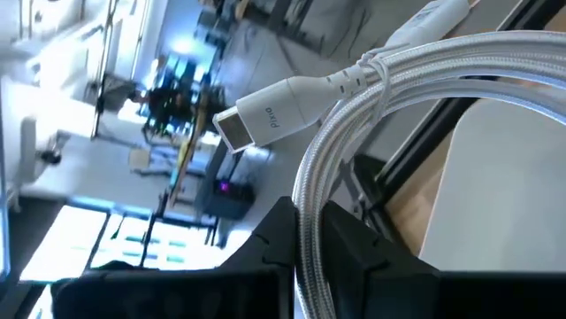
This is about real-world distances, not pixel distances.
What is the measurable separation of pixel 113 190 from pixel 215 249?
158.1cm

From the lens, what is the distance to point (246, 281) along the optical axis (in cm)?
3.5

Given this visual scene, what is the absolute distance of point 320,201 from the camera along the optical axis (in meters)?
0.10

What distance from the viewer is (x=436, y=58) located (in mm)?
108

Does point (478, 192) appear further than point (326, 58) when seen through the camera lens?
No

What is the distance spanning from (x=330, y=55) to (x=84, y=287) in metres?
2.79

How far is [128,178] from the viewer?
3801 mm

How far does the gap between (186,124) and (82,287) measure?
3.53m

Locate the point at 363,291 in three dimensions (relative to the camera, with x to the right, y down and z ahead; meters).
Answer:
(0.017, 0.027, 0.061)

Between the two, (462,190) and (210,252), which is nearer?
(462,190)

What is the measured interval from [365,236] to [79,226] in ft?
14.41

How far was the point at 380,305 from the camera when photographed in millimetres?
52

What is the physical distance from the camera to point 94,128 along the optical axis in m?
3.59

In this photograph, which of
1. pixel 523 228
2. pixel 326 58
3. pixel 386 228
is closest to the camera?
pixel 523 228

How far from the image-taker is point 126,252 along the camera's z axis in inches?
137.33

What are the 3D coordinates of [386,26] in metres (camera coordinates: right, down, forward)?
(0.714, -0.958, 1.996)

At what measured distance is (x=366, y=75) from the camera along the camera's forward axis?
0.359ft
